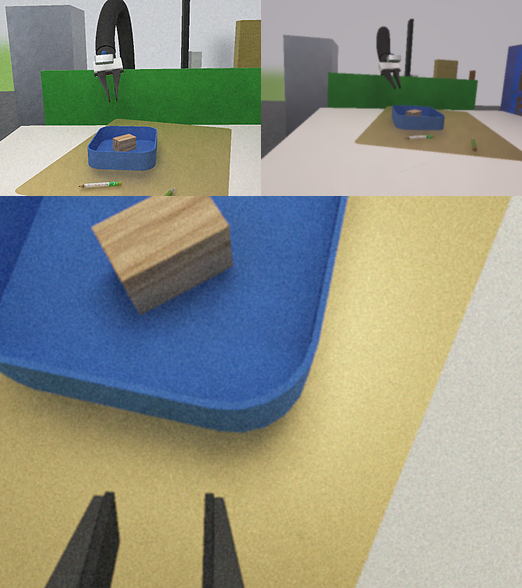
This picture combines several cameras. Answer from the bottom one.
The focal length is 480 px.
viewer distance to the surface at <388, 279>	24.9 cm
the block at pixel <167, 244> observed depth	21.1 cm
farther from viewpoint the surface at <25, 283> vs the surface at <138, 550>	the surface at <25, 283>
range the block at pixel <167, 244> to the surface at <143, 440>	9.1 cm
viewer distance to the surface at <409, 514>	21.8 cm
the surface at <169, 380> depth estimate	23.1 cm
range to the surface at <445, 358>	23.7 cm
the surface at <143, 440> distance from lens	22.5 cm
